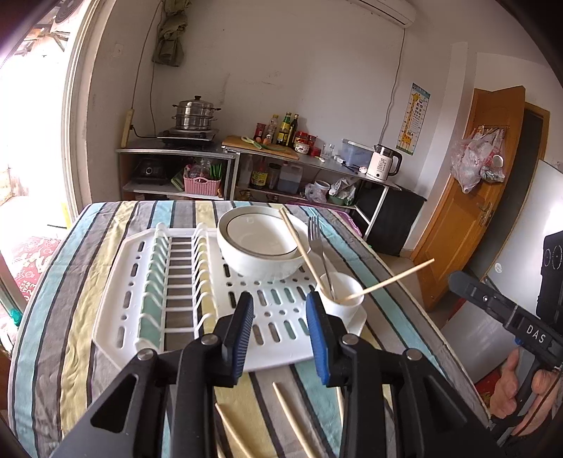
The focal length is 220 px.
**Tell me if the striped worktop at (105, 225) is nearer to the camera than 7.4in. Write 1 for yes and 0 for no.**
0

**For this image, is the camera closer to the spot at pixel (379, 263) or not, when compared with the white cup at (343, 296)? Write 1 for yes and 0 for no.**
0

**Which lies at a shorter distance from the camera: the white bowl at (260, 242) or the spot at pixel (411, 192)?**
The white bowl at (260, 242)

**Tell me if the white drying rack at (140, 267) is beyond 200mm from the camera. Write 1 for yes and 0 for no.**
1

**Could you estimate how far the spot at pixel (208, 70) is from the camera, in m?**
1.112m

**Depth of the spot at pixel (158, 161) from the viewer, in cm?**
112.9cm

